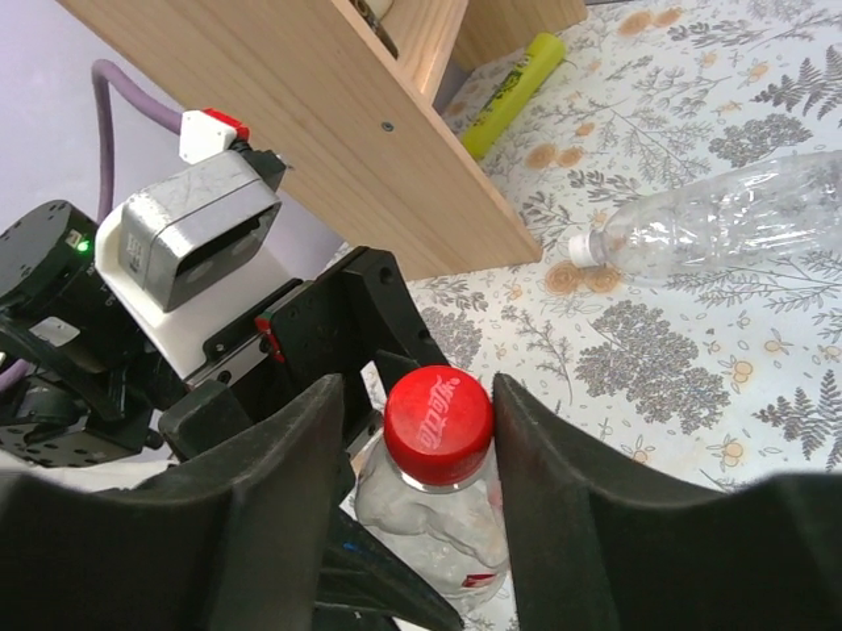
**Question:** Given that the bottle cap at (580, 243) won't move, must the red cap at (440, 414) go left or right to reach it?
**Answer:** Right.

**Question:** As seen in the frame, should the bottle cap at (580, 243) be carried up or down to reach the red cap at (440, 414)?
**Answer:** Down.

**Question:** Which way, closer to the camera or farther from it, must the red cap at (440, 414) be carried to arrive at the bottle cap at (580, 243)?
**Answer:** Farther.

